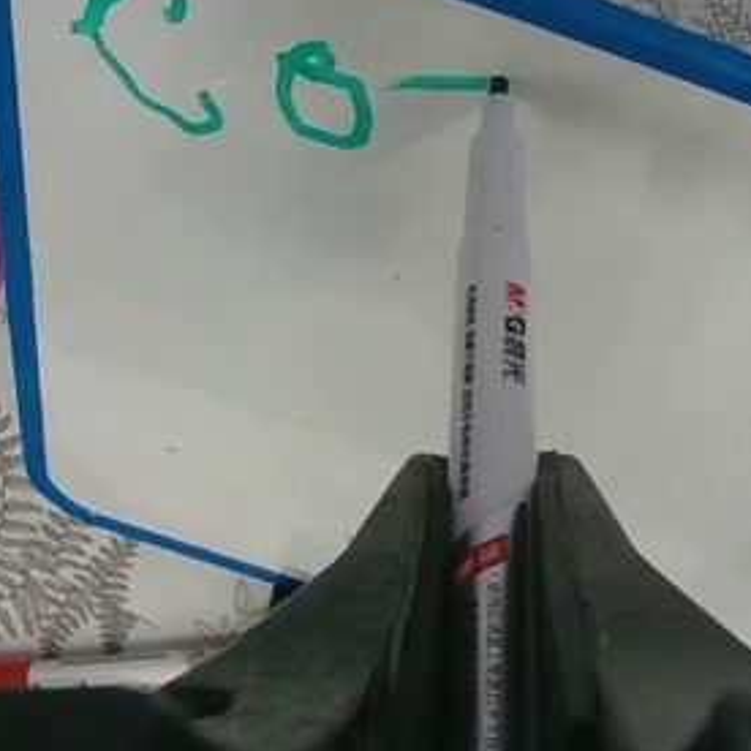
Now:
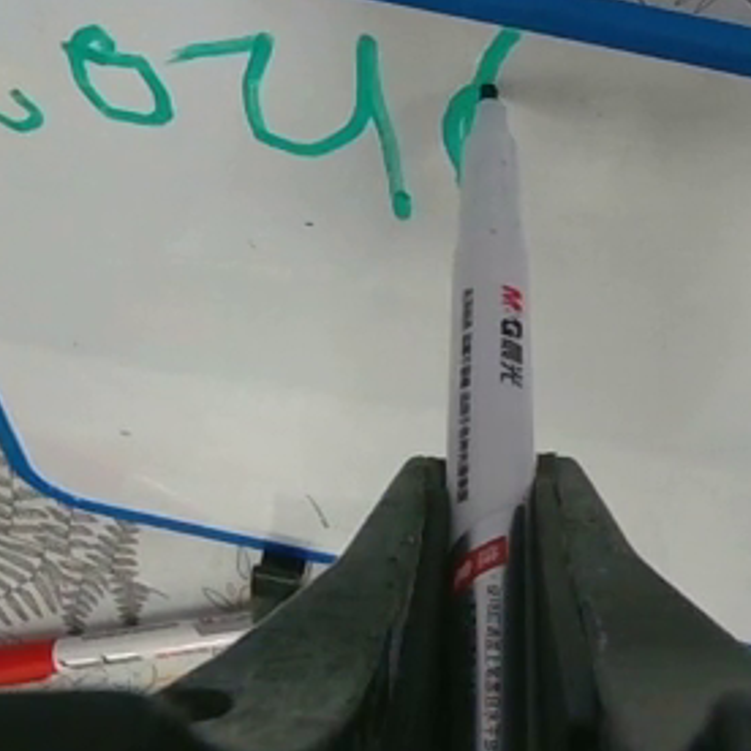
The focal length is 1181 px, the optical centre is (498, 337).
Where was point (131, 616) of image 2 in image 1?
[114, 643]
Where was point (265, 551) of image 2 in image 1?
[276, 585]
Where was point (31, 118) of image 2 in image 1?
[209, 122]
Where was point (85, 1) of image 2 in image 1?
[322, 16]
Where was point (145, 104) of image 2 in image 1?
[342, 126]
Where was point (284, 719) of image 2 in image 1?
on the gripper
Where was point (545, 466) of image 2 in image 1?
on the gripper
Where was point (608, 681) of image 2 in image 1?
on the gripper
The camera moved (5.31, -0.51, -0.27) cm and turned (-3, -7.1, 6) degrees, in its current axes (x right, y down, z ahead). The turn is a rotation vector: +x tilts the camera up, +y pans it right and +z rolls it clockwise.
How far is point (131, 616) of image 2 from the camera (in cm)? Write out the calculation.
Match in image 1: (114, 643)
Lens distortion: small
With the camera's turn undone = (114, 643) rotated by (3, 7.1, -6) degrees = (303, 599)
Parallax in x = 303 - 131 = 172 px
Pixels from centre = 303 - 498 = -195 px
Depth = (focal length * move right - pixels from centre * move ahead) / parallax = (1181 * 5.31 - (-195) * (-0.27)) / 172 = (6271.11 - 52.65) / 172 = 6218.46 / 172 = 36.2 cm
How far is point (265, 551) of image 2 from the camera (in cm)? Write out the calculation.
Match in image 1: (276, 585)
Lens distortion: small
With the camera's turn undone = (276, 585) rotated by (3, 7.1, -6) degrees = (449, 532)
Parallax in x = 449 - 265 = 184 px
Pixels from centre = 449 - 498 = -49 px
Depth = (focal length * move right - pixels from centre * move ahead) / parallax = (1181 * 5.31 - (-49) * (-0.27)) / 184 = (6271.11 - 13.23) / 184 = 6257.88 / 184 = 34.0 cm
